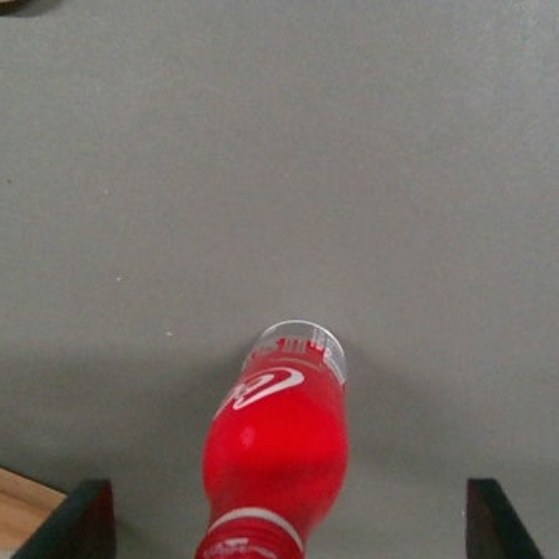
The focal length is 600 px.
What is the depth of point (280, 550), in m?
0.141
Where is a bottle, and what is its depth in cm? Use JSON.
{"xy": [277, 440], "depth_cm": 19.2}
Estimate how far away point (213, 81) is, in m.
0.300
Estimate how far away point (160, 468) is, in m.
0.340
